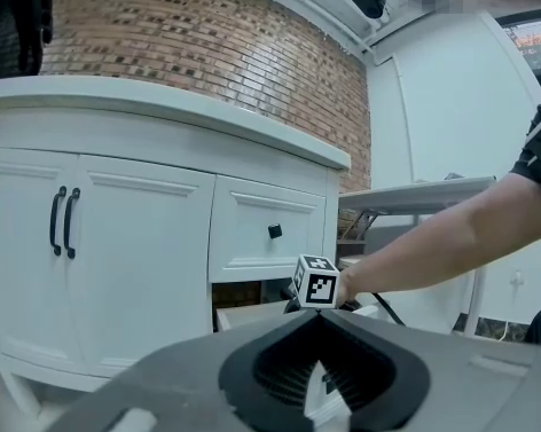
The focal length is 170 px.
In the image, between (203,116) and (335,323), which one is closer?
(335,323)

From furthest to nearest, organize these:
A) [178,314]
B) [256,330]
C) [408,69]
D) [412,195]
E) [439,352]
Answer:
1. [408,69]
2. [412,195]
3. [178,314]
4. [256,330]
5. [439,352]

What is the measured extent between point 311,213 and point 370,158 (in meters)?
1.188

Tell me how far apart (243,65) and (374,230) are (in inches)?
54.88

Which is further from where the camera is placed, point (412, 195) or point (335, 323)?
point (412, 195)

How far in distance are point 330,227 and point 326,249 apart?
0.064 m

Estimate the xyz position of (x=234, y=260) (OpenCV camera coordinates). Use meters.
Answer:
(-0.079, 0.095, 0.369)

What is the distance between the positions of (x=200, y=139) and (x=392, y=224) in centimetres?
121.3

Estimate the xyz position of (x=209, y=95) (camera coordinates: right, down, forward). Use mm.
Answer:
(-330, -598, 782)

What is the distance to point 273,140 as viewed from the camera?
1.260ft

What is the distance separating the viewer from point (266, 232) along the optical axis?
1.310 ft

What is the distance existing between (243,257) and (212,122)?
0.948 ft

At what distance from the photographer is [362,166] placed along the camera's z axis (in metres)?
1.196

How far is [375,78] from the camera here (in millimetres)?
1211

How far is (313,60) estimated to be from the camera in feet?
3.363

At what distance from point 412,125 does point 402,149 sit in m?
0.208

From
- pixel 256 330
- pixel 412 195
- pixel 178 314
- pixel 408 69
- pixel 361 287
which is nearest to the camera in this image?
pixel 256 330

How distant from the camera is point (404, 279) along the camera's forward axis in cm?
22.8

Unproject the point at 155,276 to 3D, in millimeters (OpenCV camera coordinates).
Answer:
(-225, 113, 308)

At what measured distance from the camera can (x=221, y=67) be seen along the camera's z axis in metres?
0.795

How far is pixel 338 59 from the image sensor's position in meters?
1.133

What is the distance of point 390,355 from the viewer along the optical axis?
0.146 feet

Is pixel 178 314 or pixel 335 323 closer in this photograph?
pixel 335 323
